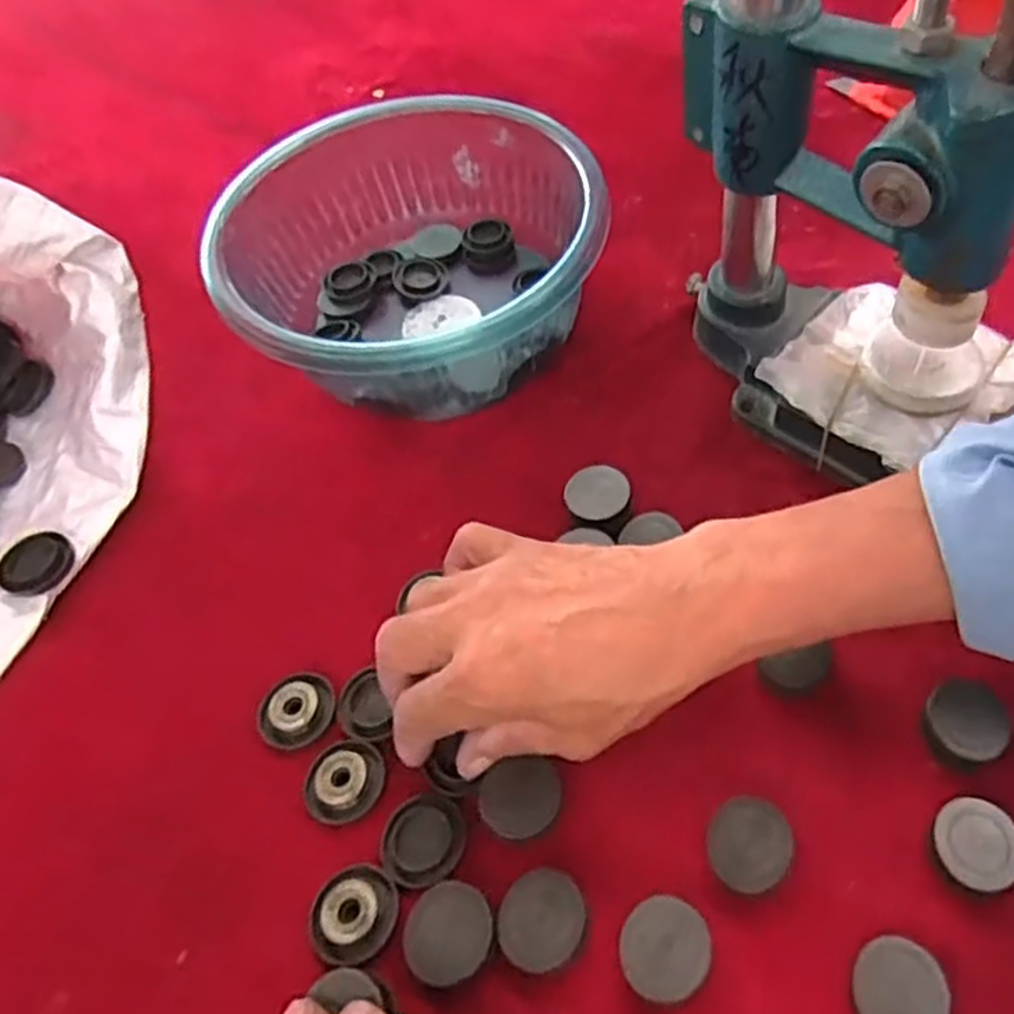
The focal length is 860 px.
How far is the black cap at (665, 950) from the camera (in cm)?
31.2
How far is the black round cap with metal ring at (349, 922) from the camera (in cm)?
32.9
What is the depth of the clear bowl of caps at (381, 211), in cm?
49.5
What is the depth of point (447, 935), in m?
0.317
